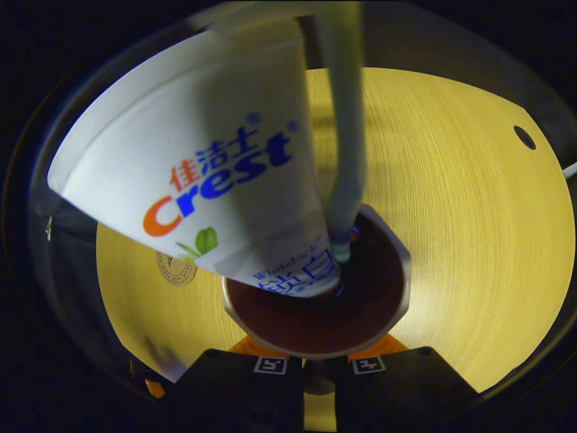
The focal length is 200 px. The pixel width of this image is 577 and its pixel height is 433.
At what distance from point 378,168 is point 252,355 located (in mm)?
190

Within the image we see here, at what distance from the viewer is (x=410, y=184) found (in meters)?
0.15

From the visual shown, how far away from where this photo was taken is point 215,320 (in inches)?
7.32

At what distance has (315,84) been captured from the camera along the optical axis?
217 millimetres

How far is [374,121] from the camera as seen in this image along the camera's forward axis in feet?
0.58

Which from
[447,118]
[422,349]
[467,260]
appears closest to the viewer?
[422,349]

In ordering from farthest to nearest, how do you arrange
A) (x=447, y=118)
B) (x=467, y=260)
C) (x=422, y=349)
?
(x=447, y=118) > (x=467, y=260) > (x=422, y=349)

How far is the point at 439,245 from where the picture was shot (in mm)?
131

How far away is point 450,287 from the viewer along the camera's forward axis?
11.8 cm

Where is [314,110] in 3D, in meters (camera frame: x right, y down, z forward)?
(0.027, -0.152, 0.208)

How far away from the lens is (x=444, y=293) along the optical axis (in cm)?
11.9

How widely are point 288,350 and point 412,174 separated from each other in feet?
0.61

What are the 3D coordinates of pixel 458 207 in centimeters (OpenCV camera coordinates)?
(15.9, -1.2, 13.1)

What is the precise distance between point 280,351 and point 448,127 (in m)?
0.28

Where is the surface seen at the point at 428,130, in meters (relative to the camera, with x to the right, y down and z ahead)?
(0.152, -0.114, 0.154)

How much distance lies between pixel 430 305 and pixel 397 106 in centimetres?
25.2

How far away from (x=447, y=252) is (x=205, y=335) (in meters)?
0.29

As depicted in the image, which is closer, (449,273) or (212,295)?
(449,273)

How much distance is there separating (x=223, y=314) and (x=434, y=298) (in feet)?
0.72

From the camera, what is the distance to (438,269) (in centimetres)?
12.7

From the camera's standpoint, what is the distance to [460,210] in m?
0.13

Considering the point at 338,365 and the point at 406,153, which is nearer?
the point at 338,365

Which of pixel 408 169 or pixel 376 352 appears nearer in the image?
pixel 376 352
